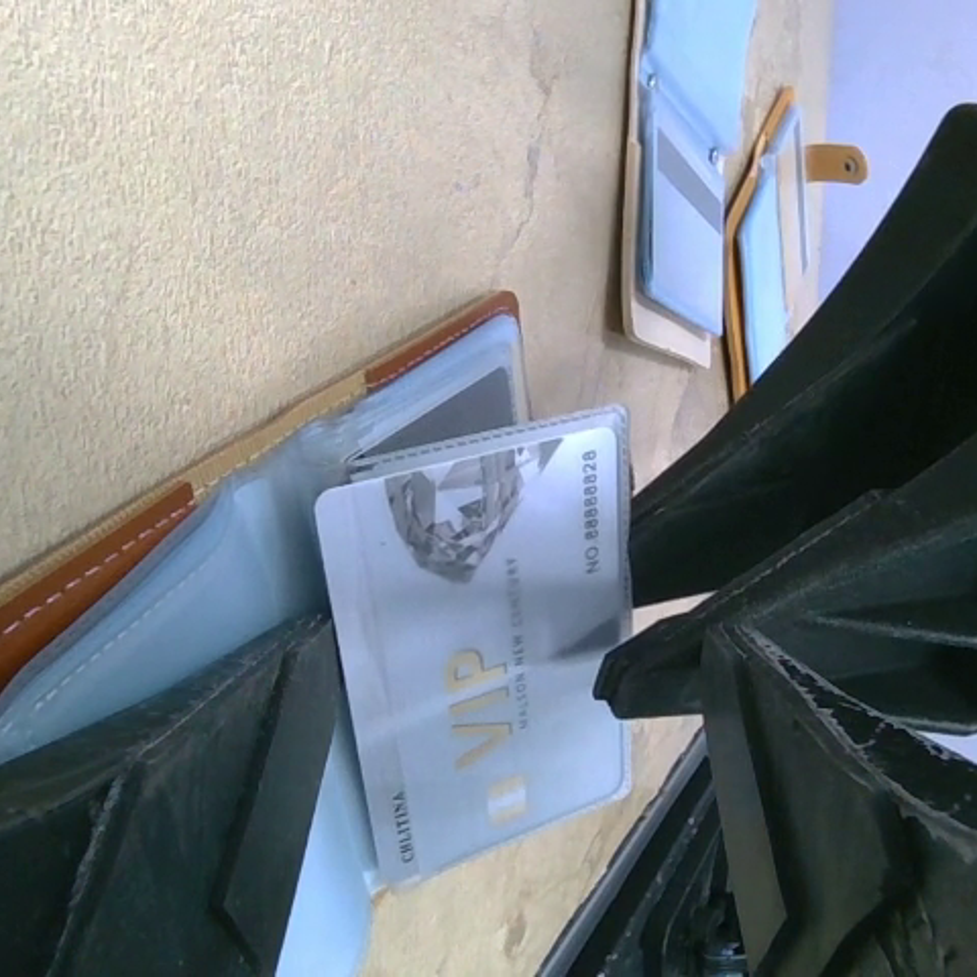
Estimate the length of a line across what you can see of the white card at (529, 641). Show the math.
Physical span ≈ 5.5 cm
Edge pixels: (346, 675), (630, 623)
Span in the image = √((630 - 346)² + (675 - 623)²) = 289 px
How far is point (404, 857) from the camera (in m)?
0.17
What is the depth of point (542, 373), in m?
0.23
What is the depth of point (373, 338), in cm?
16.4
